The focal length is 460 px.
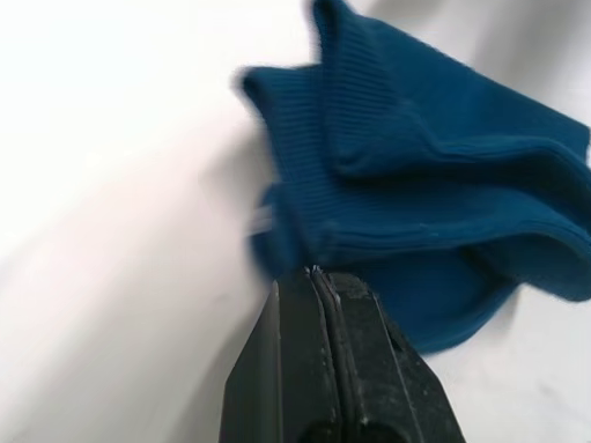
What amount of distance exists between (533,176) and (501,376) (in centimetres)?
5.0

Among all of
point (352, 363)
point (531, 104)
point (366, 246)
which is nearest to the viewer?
point (352, 363)

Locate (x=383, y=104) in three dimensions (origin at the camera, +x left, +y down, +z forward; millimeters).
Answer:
(-19, -25, 100)

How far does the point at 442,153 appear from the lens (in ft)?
0.32

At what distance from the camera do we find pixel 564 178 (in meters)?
0.10

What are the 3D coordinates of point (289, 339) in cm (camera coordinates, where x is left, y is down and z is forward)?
(0.1, 1.7, 6.4)

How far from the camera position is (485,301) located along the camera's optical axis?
0.11 metres

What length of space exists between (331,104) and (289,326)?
0.170 feet

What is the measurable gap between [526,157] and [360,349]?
65 mm

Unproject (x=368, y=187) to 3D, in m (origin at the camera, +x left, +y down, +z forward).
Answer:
(-0.016, -0.007, 0.100)

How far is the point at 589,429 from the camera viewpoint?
0.11 metres

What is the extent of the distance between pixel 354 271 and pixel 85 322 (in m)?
0.06

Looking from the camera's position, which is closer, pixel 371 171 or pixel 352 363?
pixel 352 363

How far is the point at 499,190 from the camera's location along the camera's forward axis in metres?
0.10

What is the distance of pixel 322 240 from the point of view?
3.59 inches

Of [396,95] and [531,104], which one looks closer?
[396,95]

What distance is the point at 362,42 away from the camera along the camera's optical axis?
0.10 m

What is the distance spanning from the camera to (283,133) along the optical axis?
0.10 m

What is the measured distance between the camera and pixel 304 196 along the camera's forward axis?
0.10 m

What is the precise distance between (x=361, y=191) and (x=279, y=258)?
23mm

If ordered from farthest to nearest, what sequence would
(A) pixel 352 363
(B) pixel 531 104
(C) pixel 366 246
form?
(B) pixel 531 104 > (C) pixel 366 246 > (A) pixel 352 363

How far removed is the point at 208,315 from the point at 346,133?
2.00 inches

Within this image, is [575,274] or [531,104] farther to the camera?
[531,104]
